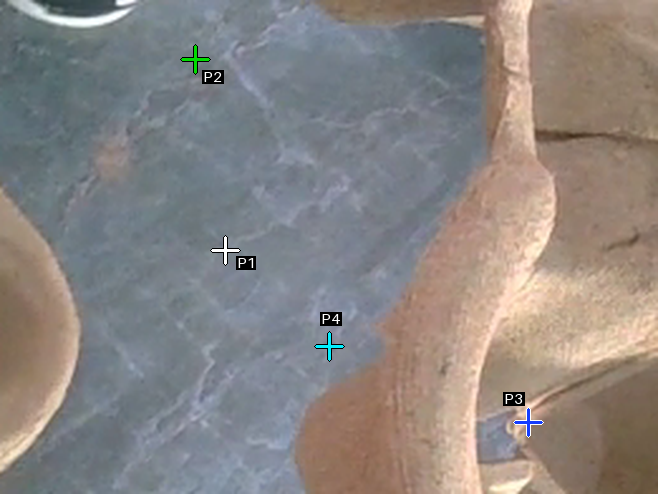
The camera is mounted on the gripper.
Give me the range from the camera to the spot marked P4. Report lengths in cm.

around 36.1 centimeters

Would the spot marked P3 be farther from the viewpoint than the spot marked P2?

no

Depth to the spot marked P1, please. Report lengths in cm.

around 35.9 centimeters

